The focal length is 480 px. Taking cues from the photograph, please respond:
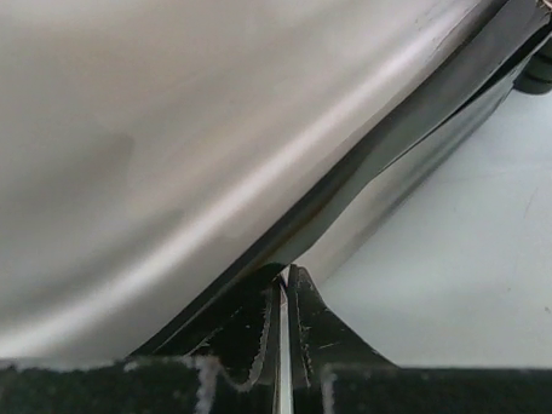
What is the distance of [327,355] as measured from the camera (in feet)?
0.264

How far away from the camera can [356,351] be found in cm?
8.2

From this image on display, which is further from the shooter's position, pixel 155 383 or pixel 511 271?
pixel 511 271

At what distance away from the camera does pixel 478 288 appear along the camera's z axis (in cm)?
25.4

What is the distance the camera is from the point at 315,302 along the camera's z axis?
110 mm

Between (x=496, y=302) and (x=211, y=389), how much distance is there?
25.0 cm

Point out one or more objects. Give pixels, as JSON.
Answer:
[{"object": "luggage", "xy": [138, 111]}]

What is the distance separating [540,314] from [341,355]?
21.4 cm

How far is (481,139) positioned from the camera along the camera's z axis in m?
0.329

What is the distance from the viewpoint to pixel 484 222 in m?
0.283

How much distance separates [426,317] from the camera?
241mm

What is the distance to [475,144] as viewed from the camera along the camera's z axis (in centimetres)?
32.5

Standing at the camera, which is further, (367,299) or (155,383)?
(367,299)

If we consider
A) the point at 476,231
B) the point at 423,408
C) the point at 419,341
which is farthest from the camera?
the point at 476,231

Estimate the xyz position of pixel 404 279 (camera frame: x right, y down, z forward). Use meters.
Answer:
(0.070, 0.039, 0.255)

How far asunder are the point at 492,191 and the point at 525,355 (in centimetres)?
10.9

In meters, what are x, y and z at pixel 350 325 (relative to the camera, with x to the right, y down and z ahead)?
(0.037, 0.059, 0.236)

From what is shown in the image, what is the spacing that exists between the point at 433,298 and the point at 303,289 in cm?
15.3
